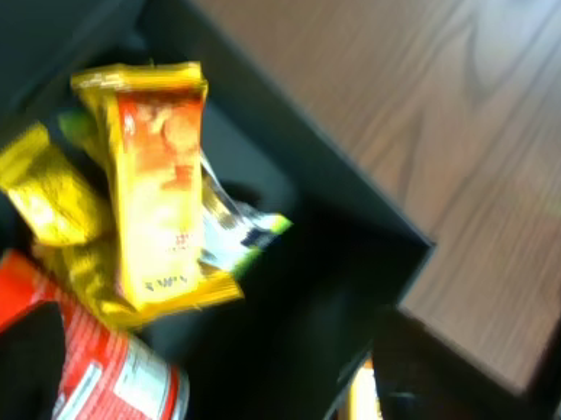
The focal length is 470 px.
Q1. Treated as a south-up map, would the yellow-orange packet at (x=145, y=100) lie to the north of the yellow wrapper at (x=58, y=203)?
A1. No.

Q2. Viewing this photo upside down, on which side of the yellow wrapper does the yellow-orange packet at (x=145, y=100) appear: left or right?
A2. Left.

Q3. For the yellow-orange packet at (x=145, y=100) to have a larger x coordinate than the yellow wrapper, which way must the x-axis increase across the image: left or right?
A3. Right.

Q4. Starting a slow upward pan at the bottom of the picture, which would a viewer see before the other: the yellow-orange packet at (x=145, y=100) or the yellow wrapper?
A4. The yellow wrapper.

